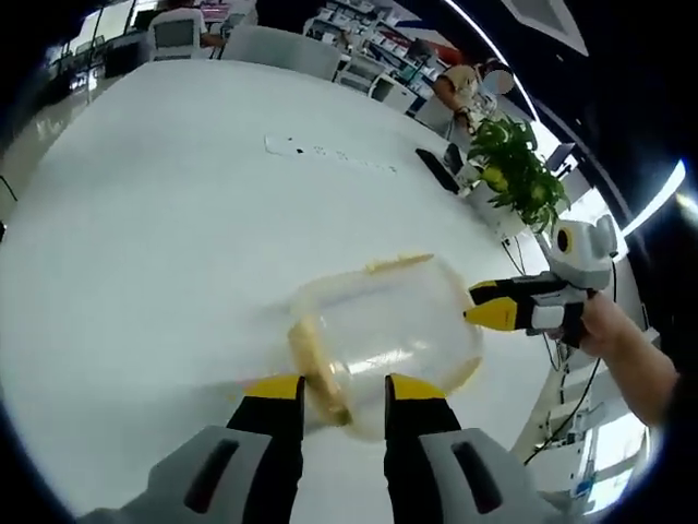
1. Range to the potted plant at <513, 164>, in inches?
17.4 inches
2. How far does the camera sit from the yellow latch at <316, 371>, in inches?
4.4 inches
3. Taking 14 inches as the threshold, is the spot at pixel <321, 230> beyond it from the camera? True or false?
false
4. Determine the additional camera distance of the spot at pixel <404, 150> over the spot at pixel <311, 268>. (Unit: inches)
13.0 inches
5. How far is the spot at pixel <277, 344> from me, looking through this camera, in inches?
6.9 inches
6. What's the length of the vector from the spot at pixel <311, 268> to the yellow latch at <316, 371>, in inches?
5.1 inches
